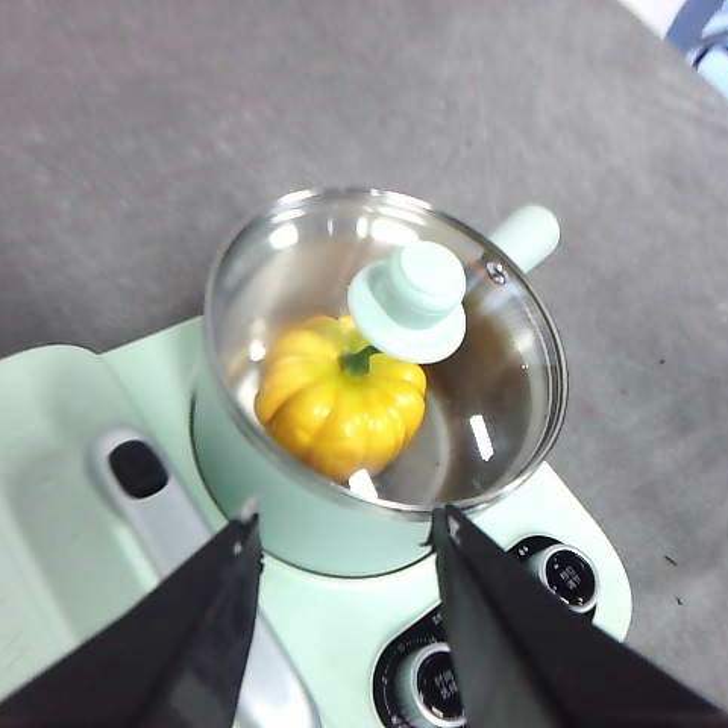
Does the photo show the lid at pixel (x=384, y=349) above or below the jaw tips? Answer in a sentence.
The lid at pixel (x=384, y=349) appears above the jaw tips in the photo.
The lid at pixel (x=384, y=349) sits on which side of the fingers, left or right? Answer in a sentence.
Compared with the jaws, the lid at pixel (x=384, y=349) is off to the right.
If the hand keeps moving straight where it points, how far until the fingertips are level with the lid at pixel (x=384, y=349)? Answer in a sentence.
In the pointing direction, the distance still to close between the jaws and the lid at pixel (x=384, y=349) is 14.2 cm.
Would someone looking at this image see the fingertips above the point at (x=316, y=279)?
No.
